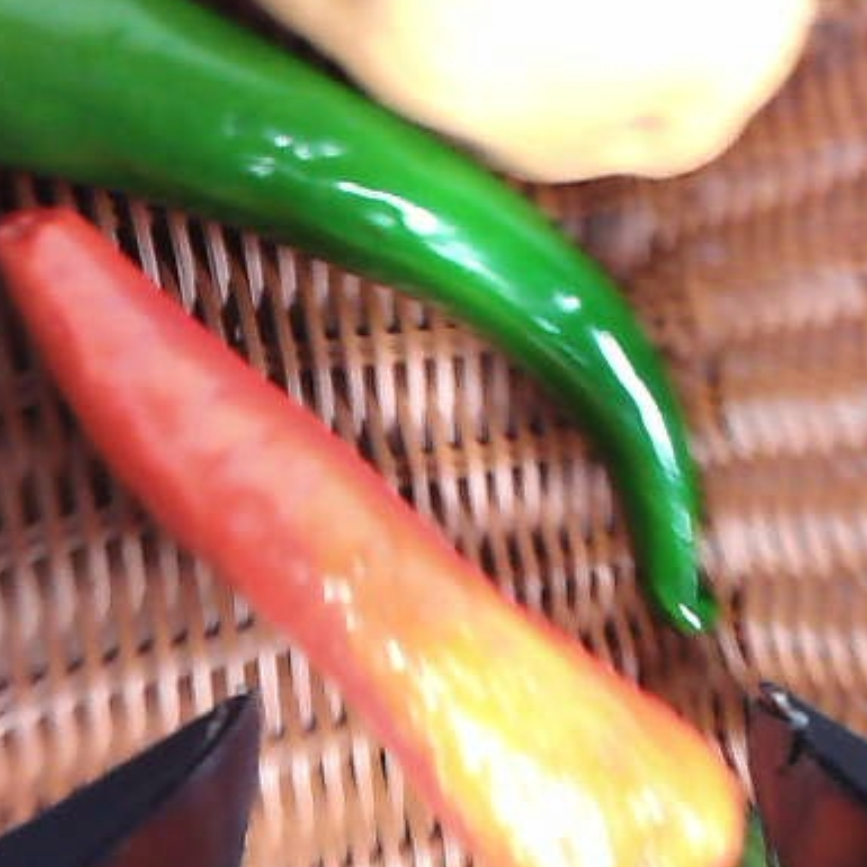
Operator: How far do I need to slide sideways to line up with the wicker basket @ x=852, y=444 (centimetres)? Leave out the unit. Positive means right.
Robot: 5.9
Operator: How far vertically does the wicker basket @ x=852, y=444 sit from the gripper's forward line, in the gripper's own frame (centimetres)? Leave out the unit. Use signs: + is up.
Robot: 2.2
